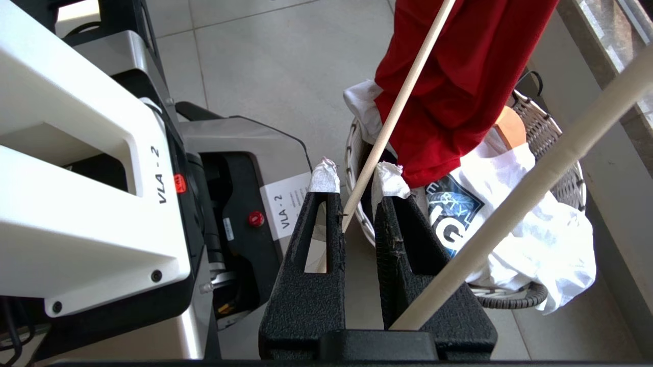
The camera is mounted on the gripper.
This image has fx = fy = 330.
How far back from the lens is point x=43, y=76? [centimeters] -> Close to 21.1 centimeters.
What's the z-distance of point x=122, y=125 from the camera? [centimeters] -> 28.6 centimeters, roughly.
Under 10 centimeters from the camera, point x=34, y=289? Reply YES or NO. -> NO
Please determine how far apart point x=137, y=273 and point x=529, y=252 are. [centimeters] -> It comes to 47.5 centimeters.
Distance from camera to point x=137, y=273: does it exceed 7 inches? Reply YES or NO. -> YES
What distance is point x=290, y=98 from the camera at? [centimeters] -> Approximately 95.7 centimeters.
